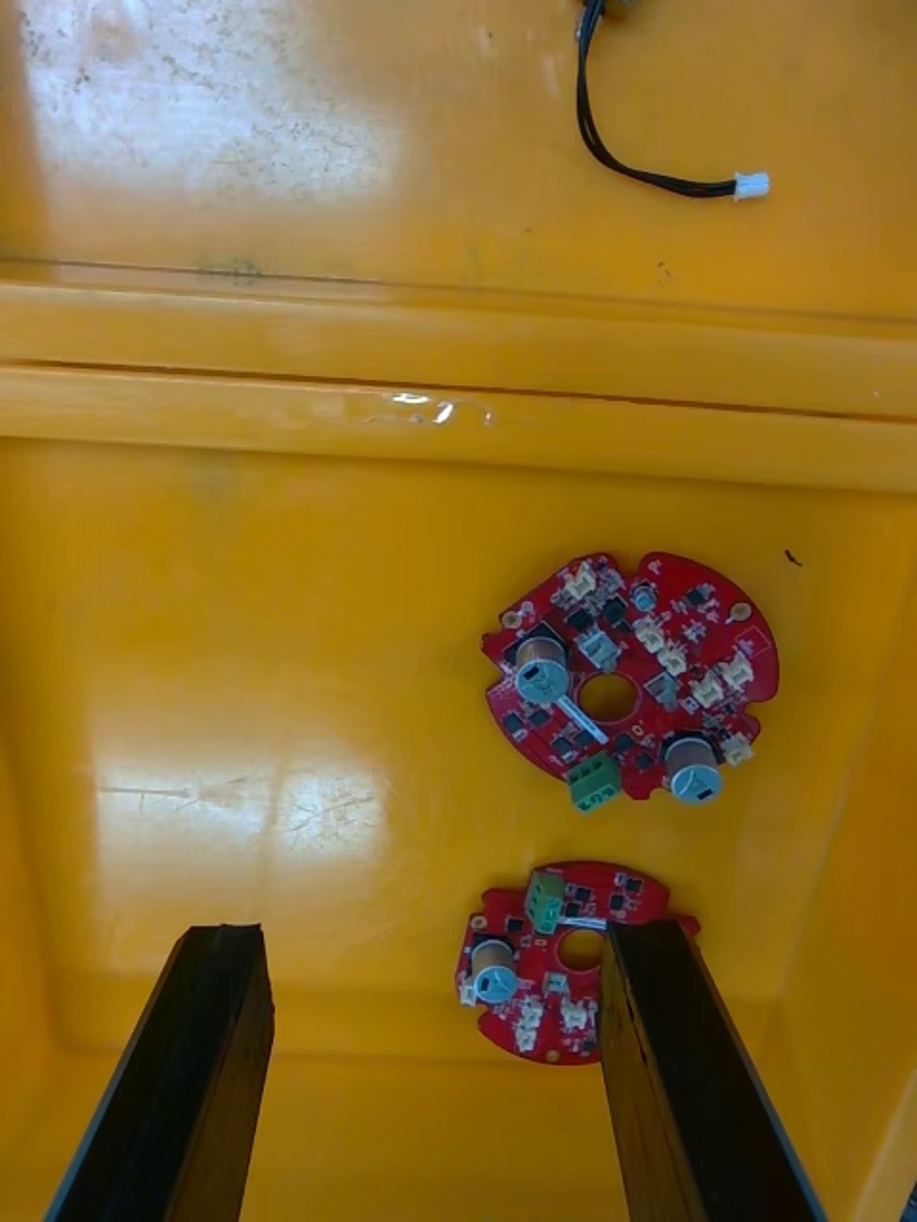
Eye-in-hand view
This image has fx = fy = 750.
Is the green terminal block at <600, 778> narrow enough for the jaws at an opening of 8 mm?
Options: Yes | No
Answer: No
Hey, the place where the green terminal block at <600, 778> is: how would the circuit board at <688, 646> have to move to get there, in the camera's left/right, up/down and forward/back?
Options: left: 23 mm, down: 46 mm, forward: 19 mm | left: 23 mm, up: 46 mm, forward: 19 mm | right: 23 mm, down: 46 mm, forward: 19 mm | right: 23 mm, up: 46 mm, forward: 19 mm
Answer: left: 23 mm, down: 46 mm, forward: 19 mm
